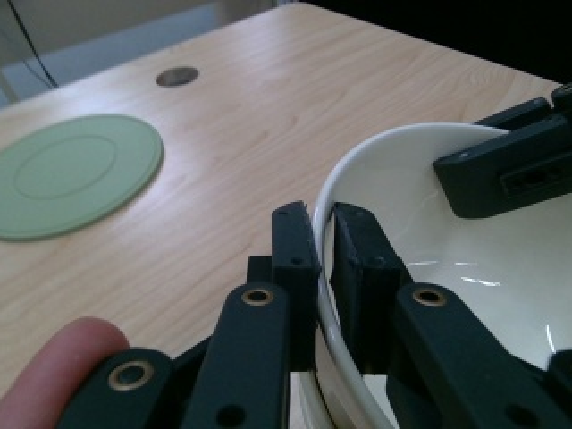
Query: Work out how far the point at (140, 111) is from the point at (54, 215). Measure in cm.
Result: roughly 14.9 cm
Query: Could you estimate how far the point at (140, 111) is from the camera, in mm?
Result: I'd say 388 mm.
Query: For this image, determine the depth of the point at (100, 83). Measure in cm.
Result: I'd estimate 44.0 cm.
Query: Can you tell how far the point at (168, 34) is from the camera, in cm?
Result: It's about 176.9 cm away.
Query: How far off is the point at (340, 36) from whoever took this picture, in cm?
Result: Its depth is about 47.5 cm.
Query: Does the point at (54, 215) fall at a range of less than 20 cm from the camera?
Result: nope
